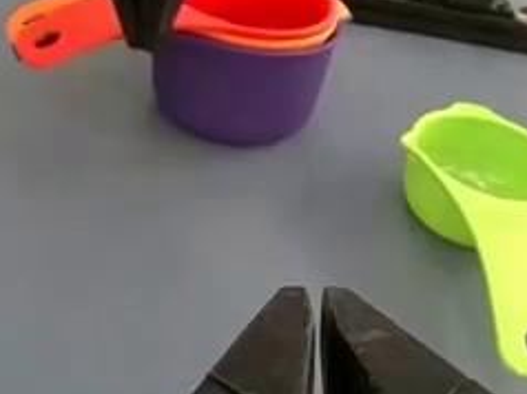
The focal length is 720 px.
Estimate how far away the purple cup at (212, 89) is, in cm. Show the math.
True span ≈ 7.3 cm
Edge pixels: (153, 89), (319, 89)
Span in pixels = 319 - 153 = 166 px
Distance = focal length × true span / span in pixels = 720 × 7.3 / 166 = 31.7 cm
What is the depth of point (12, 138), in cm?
30.5
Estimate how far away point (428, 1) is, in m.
0.454
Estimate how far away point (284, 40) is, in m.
0.289
